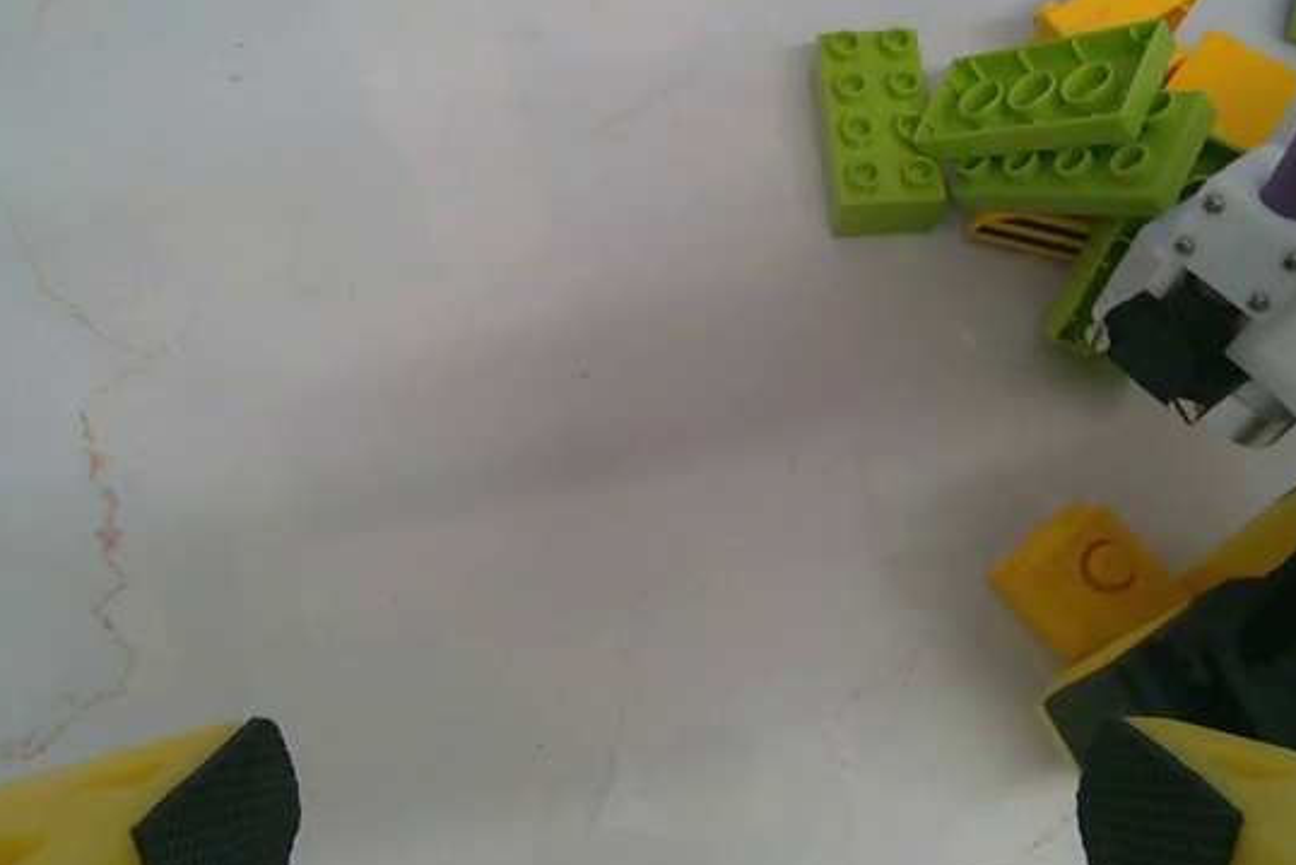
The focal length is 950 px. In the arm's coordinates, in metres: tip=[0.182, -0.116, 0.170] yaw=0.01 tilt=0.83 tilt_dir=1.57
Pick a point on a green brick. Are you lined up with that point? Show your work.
Green brick: at (1082, 90)
Spot straight below the gripper: (682, 784)
Offset right in the picture ≈ 0.108 m
Offset up in the picture ≈ 0.169 m
Picture right, in the arm's axes = (cos(yaw), sin(yaw)) = (cos(0.01), sin(0.01)) = (1.000, 0.010)
Picture up, in the arm's axes = (-sin(yaw), cos(yaw)) = (-0.010, 1.000)
Move = offset right * picture right + offset up * picture up = 0.108 * (1.000, 0.010) + 0.169 * (-0.010, 1.000) = (0.106, 0.170) m
Target = tip + move = (0.182, -0.116) + (0.106, 0.170) = (0.288, 0.054) m
Length of the move = sqrt(0.106^2 + 0.170^2) = 0.200 m
Lined up (within 0.02 m)? 0.200 >= 0.02, so no
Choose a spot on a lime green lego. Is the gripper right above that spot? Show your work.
Lime green lego: at (885, 186)
Spot straight below the gripper: (682, 784)
Offset right in the picture ≈ 0.062 m
Offset up in the picture ≈ 0.163 m
Picture right, in the arm's axes = (cos(yaw), sin(yaw)) = (cos(0.01), sin(0.01)) = (1.000, 0.010)
Picture up, in the arm's axes = (-sin(yaw), cos(yaw)) = (-0.010, 1.000)
Move = offset right * picture right + offset up * picture up = 0.062 * (1.000, 0.010) + 0.163 * (-0.010, 1.000) = (0.060, 0.164) m
Target = tip + move = (0.182, -0.116) + (0.060, 0.164) = (0.242, 0.048) m
Length of the move = sqrt(0.060^2 + 0.164^2) = 0.175 m
Lined up (within 0.02 m)? 0.175 >= 0.02, so no
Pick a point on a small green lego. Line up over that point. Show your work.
Small green lego: at (1065, 321)
Spot straight below the gripper: (682, 784)
Offset right in the picture ≈ 0.108 m
Offset up in the picture ≈ 0.119 m
Picture right, in the arm's axes = (cos(yaw), sin(yaw)) = (cos(0.01), sin(0.01)) = (1.000, 0.010)
Picture up, in the arm's axes = (-sin(yaw), cos(yaw)) = (-0.010, 1.000)
Move = offset right * picture right + offset up * picture up = 0.108 * (1.000, 0.010) + 0.119 * (-0.010, 1.000) = (0.107, 0.120) m
Target = tip + move = (0.182, -0.116) + (0.107, 0.120) = (0.289, 0.004) m
Length of the move = sqrt(0.107^2 + 0.120^2) = 0.161 m
Lined up before moving (within 0.02 m)? 0.161 >= 0.02, so no
